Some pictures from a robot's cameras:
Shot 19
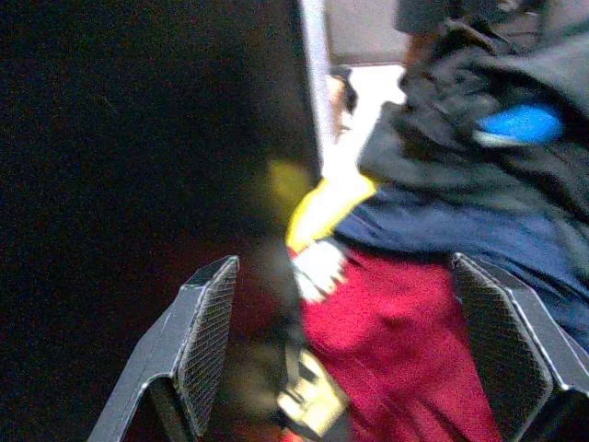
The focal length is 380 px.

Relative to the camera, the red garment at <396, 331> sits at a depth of 8.4 in.
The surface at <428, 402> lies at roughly 8.3 in from the camera.
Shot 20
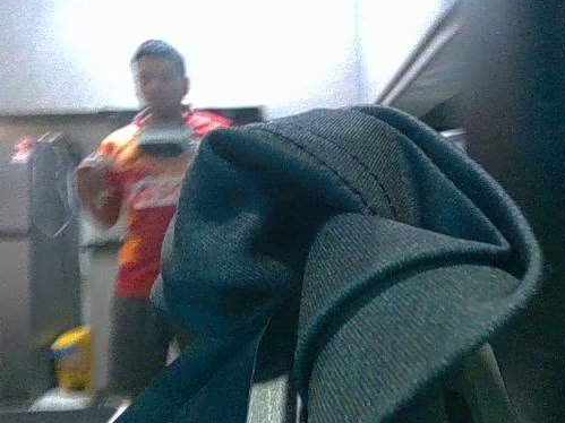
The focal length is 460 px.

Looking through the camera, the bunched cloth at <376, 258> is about 2.5 in away.
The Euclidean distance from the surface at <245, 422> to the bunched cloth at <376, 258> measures 1.2 in.
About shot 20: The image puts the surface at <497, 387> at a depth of 2.5 in.
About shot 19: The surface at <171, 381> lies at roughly 2.7 in from the camera.
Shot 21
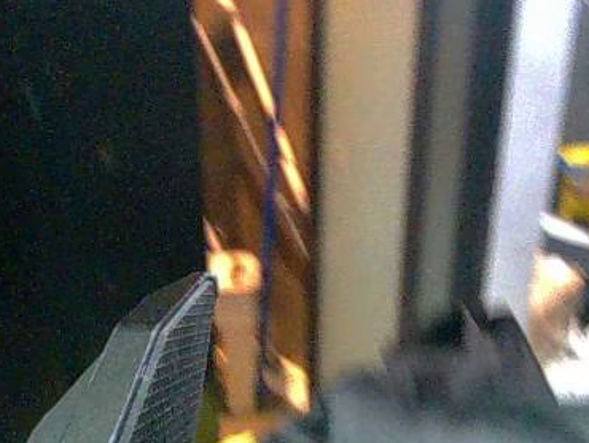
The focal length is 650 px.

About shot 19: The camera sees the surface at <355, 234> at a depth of 10.3 in.
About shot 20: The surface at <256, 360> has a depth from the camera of 2.9 in.
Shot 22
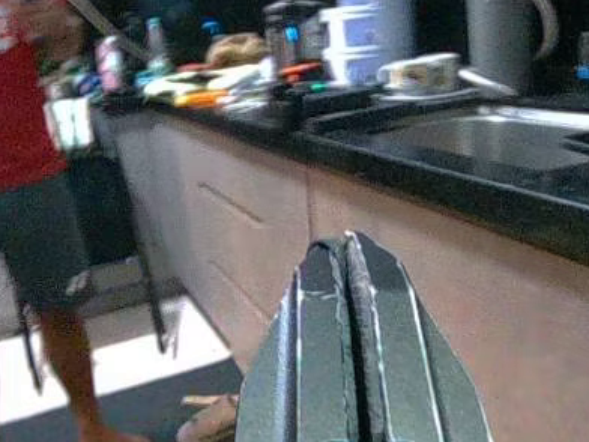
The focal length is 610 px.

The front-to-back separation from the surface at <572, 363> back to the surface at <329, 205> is 16.5 in.
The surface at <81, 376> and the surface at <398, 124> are 33.8 in apart.
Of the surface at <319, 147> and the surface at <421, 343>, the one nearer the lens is the surface at <421, 343>.
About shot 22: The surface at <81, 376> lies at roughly 52.7 in from the camera.
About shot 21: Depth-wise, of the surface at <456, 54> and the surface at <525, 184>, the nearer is the surface at <456, 54>.
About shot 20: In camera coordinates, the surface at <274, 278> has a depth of 3.1 in.
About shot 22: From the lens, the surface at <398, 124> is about 43.4 in away.
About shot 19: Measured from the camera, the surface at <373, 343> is 8.7 in away.
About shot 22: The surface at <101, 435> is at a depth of 54.1 in.
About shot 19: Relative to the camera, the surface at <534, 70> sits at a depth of 8.7 in.
